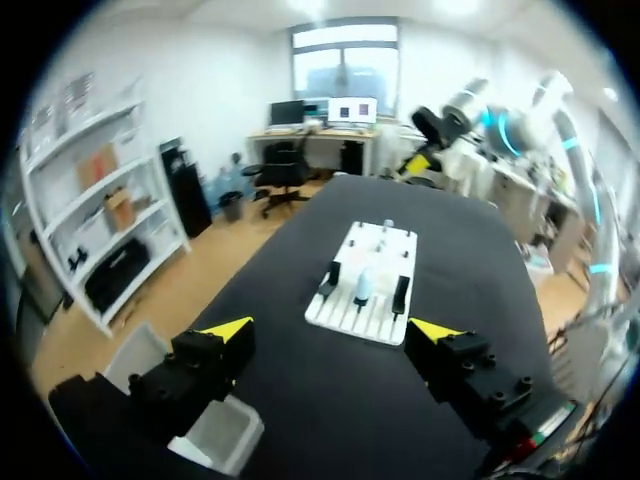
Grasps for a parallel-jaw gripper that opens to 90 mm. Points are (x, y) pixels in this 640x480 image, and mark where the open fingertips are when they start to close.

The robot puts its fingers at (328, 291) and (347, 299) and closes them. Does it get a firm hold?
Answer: No

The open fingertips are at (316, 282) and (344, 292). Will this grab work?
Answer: Yes

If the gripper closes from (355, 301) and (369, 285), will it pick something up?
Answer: No

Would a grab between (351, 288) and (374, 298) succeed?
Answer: Yes

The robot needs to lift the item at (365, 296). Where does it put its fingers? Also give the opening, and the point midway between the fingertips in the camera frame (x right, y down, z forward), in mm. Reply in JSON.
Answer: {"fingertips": [[350, 289], [376, 296]], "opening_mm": 45, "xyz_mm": [54, 77, 324]}

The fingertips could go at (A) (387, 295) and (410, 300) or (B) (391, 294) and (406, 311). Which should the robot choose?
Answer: A

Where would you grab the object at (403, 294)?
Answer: [[386, 300], [410, 305]]

